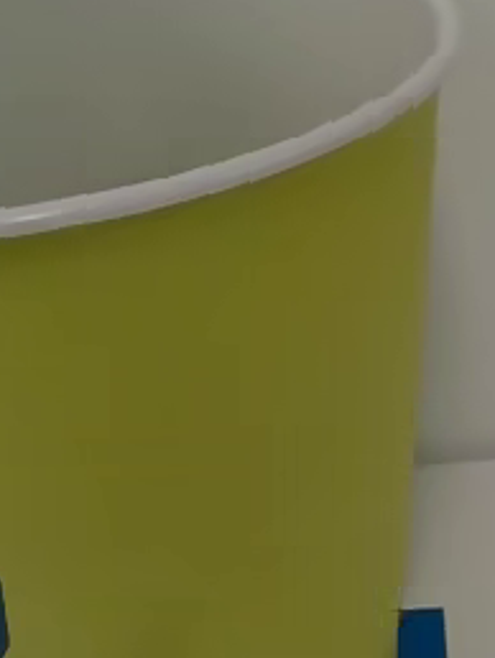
In this photo, of the spot at pixel <440, 365> and the spot at pixel <350, 424>, the more distant one is the spot at pixel <440, 365>.
The spot at pixel <192, 90> is at a depth of 35 centimetres.
The spot at pixel <322, 557> is at a depth of 26 centimetres.
From the viewpoint of this photo, the spot at pixel <108, 233> is 17 centimetres away.
